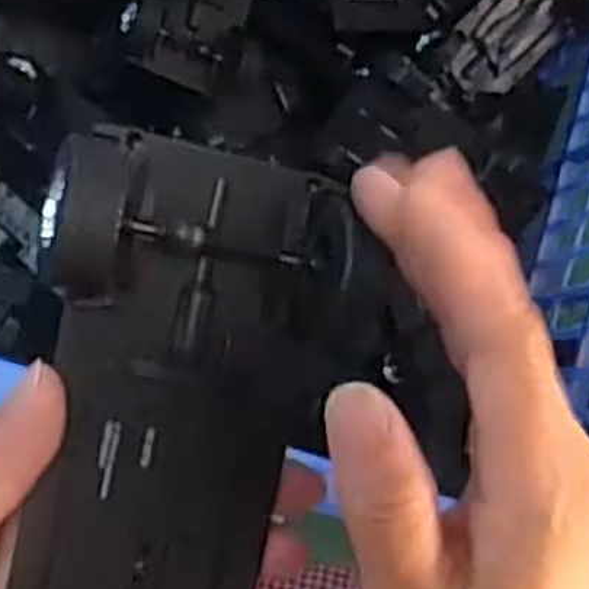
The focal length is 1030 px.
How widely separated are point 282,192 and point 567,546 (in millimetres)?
118

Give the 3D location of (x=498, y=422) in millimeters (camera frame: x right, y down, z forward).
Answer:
(46, 29, 232)

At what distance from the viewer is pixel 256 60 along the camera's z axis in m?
0.70

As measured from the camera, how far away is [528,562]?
230 mm

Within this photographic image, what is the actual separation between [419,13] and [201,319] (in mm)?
488

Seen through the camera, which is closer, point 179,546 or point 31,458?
point 31,458

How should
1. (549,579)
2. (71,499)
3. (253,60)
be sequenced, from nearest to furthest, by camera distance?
(549,579) < (71,499) < (253,60)

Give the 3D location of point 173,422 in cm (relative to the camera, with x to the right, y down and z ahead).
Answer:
(-3.3, 3.5, 27.7)

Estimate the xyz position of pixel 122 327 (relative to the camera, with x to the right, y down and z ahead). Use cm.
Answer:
(-4.5, 0.9, 26.9)

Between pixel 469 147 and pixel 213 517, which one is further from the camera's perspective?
pixel 469 147

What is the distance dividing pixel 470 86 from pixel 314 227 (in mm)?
487

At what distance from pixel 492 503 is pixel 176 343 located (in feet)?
0.31

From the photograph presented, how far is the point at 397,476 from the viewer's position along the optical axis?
0.23 metres

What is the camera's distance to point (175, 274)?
272mm

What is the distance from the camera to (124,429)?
0.895ft

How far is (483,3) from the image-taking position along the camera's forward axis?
2.393ft

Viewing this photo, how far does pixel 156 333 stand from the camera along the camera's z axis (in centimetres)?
27.3

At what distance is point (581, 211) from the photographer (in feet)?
2.38

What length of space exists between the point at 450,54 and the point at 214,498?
19.82 inches

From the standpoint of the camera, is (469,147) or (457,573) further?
(469,147)

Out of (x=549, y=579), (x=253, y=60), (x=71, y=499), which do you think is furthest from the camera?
(x=253, y=60)

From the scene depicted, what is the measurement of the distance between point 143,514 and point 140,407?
0.03m

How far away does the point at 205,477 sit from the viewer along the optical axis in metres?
0.28
